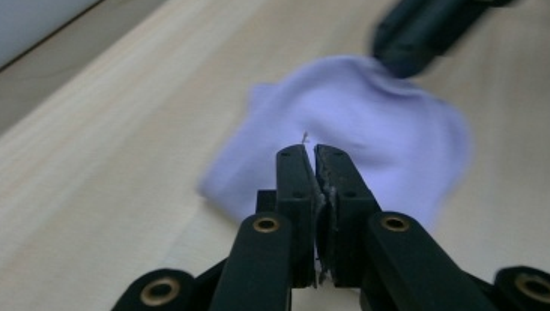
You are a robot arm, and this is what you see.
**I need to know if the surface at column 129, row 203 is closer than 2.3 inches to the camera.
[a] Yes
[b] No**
b

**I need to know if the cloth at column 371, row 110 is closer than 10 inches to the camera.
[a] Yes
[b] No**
a

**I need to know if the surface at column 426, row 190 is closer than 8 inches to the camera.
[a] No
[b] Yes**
b

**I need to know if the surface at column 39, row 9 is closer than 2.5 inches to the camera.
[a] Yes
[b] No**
b

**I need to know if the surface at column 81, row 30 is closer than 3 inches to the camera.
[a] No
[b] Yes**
a

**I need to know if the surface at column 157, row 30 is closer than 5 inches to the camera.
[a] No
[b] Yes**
a

